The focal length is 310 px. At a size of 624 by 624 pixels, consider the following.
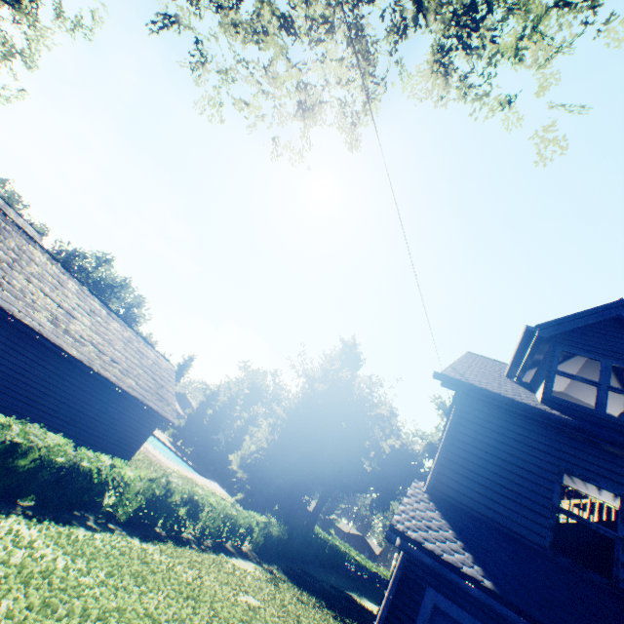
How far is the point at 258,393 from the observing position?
75.8 metres

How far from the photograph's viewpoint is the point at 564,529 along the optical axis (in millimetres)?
7465

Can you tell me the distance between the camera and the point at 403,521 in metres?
5.29

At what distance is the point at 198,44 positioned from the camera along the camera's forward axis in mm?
6859

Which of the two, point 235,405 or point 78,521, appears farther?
point 235,405

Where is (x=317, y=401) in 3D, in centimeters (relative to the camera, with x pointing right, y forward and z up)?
(62, 3628, -1037)

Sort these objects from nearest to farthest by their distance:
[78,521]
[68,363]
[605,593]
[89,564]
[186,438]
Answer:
1. [605,593]
2. [89,564]
3. [78,521]
4. [68,363]
5. [186,438]

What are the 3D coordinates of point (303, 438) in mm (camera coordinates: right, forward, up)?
(-977, 36781, -14885)

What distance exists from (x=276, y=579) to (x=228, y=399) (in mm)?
41277

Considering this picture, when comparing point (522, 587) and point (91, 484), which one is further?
point (91, 484)

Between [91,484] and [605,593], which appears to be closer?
[605,593]

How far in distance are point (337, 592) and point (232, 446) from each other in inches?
1151

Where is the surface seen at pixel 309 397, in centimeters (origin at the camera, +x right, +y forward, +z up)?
(-29, 3659, -1001)

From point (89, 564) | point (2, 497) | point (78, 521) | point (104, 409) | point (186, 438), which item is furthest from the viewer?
point (186, 438)

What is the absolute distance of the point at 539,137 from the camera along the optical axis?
7.58 metres

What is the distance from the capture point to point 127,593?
669cm

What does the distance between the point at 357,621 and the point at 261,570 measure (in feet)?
19.5

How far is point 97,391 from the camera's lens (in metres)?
12.2

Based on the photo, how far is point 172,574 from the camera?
8.91m

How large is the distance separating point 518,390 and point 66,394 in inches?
574

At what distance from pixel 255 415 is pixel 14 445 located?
45649mm

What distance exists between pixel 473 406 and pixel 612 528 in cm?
437

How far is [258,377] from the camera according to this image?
77.3 metres
